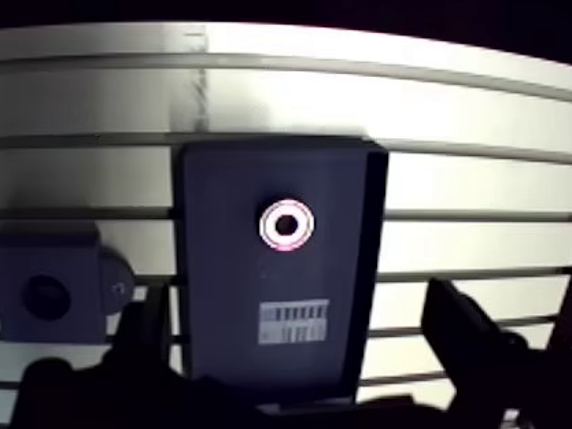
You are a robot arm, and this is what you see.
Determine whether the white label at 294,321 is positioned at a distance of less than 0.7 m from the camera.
yes
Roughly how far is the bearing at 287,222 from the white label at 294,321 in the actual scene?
0.080 m
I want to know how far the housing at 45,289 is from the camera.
0.324 m
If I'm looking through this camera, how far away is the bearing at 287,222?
0.345 m
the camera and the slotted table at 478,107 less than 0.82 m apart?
yes
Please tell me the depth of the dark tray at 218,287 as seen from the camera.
0.358 m
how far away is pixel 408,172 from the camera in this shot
0.360 m
